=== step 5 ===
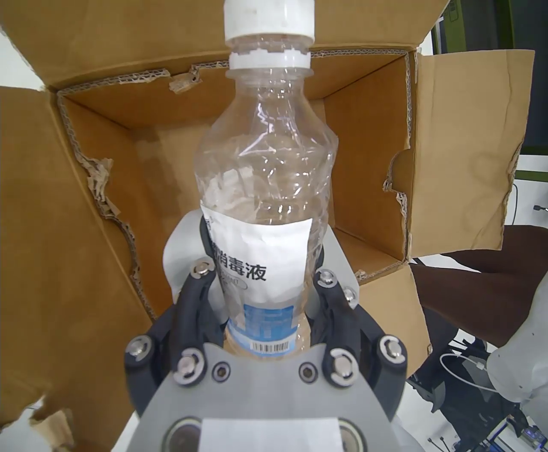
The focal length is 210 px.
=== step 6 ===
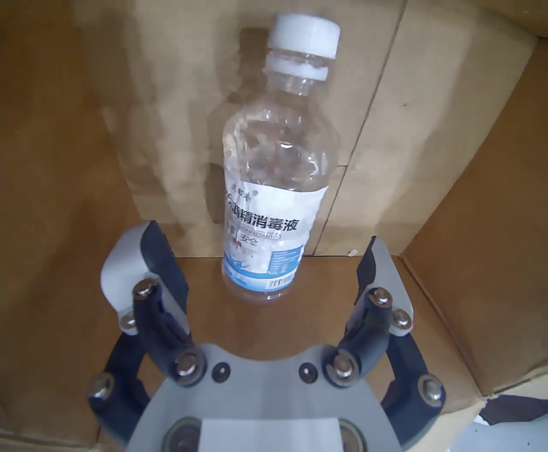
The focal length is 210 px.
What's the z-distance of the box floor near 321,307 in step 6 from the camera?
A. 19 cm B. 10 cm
A
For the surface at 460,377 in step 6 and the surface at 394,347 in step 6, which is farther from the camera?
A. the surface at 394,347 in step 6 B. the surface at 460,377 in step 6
B
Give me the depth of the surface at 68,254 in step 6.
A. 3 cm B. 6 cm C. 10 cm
C
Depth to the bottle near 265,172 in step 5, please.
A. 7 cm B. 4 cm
A
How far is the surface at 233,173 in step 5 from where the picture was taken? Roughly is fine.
7 cm.
